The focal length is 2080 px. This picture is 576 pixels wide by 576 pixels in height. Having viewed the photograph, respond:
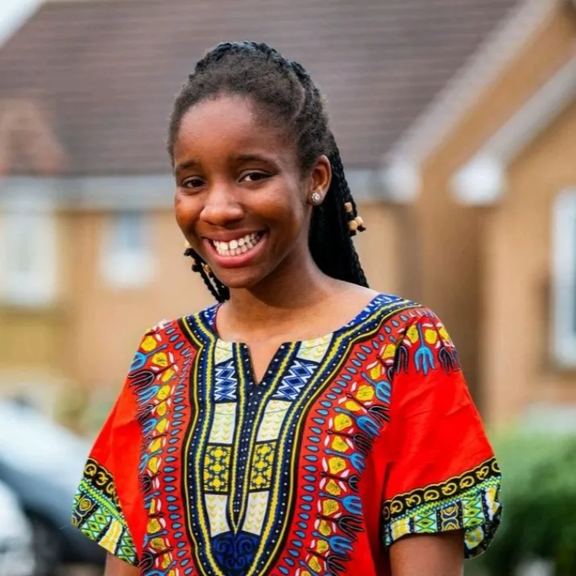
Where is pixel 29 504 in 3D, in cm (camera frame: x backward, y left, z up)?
(-1233, 153, -128)

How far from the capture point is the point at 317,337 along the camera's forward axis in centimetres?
353

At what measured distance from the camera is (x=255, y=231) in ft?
11.3

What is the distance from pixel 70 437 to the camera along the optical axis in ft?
46.9

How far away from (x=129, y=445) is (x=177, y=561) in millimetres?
305

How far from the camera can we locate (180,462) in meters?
3.44

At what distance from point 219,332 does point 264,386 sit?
0.26 m

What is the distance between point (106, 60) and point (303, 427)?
2958 centimetres

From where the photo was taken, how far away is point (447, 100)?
95.5 ft

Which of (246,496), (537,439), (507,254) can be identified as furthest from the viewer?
(507,254)

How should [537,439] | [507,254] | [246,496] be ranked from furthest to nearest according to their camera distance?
[507,254] → [537,439] → [246,496]

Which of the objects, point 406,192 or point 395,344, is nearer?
point 395,344

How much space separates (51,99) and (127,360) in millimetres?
4335

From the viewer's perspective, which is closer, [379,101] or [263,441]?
[263,441]

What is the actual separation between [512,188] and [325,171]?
75.3ft

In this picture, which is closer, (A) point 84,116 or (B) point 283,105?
(B) point 283,105

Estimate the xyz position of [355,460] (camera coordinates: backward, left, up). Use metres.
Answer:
(-3.29, -0.11, -0.27)

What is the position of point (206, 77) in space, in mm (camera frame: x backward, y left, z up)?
(-3538, 138, 357)

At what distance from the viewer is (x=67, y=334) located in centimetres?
3101

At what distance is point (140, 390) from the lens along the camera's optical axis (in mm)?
3682

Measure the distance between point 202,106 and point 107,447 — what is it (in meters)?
0.66

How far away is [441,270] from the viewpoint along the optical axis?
1178 inches

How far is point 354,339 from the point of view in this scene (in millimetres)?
3475
